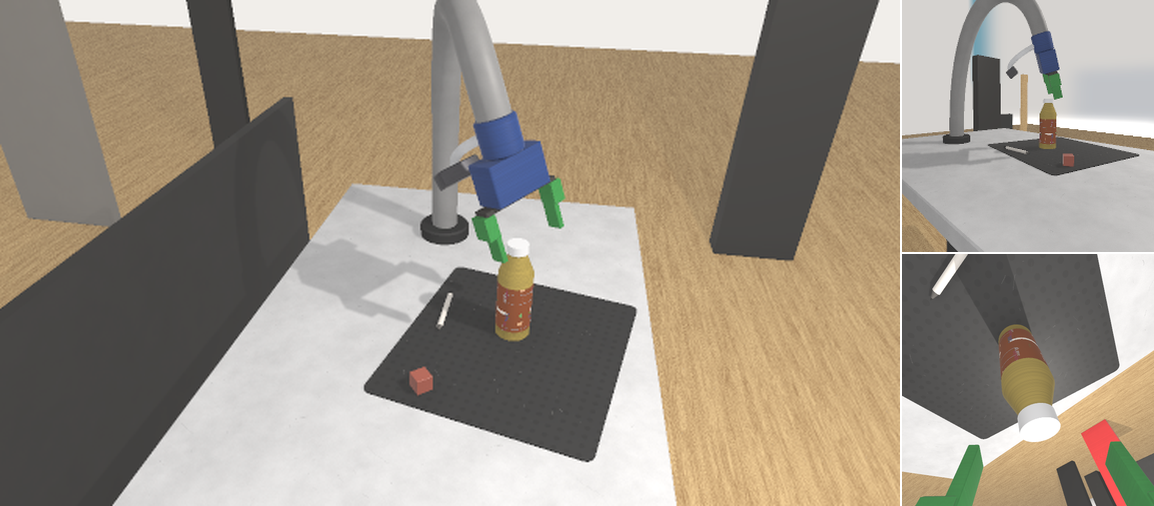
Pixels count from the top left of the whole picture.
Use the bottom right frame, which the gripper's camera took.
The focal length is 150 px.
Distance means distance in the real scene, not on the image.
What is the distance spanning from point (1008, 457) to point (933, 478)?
86.3 cm

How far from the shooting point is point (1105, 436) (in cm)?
148.0

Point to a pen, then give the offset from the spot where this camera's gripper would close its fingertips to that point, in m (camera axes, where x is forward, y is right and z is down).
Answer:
(948,274), offset (0.040, -0.093, -0.163)

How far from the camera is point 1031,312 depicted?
202mm

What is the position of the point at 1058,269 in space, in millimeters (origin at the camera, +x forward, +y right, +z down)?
(177, 35, -127)

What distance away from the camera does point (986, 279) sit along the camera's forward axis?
0.171m

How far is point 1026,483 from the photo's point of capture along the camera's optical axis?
2309 mm

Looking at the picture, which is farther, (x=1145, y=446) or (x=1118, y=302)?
(x=1145, y=446)

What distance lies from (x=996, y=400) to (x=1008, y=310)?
16.2 cm

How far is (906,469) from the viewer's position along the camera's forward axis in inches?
15.26

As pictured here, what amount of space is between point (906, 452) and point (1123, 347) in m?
0.493

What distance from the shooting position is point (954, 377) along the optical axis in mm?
243

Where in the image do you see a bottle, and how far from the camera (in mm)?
[1027,384], 122 mm

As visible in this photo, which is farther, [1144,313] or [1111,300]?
[1144,313]

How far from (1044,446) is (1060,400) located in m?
1.529

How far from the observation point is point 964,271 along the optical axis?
0.537 feet

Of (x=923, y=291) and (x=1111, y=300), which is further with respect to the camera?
(x=1111, y=300)

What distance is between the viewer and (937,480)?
68.80 inches

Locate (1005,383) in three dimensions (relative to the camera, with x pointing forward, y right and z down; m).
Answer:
(0.133, -0.020, 0.003)
